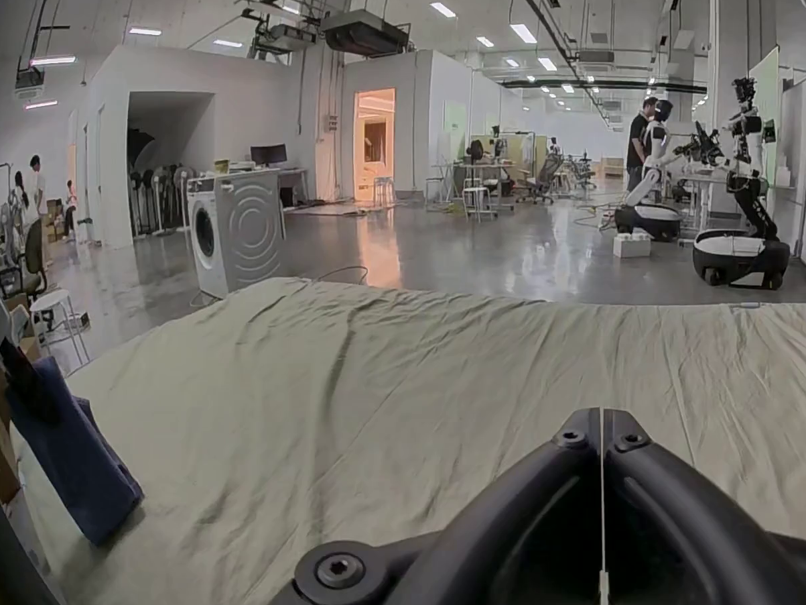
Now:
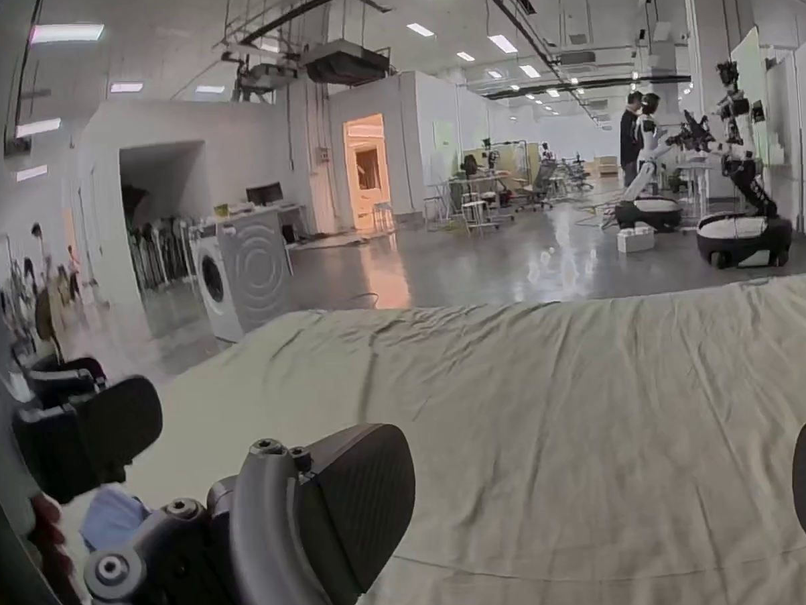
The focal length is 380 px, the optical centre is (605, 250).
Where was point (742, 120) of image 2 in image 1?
[752, 138]
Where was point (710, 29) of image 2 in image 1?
[731, 43]
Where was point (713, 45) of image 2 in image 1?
[732, 60]
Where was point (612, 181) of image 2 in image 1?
[615, 183]
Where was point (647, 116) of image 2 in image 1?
[658, 123]
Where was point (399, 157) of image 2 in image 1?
[407, 134]
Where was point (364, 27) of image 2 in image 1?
[388, 0]
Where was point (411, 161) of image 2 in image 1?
[417, 140]
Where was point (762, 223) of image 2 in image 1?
[760, 243]
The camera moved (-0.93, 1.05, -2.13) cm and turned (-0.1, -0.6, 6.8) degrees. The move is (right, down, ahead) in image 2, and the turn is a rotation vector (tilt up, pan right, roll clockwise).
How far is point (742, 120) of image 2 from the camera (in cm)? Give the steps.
Match in image 1: (752, 138)
Lens distortion: too large to triangulate
Depth ~ 246.1 cm
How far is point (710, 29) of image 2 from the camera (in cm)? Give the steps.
Match in image 1: (731, 43)
Lens distortion: too large to triangulate
Depth ~ 530.6 cm
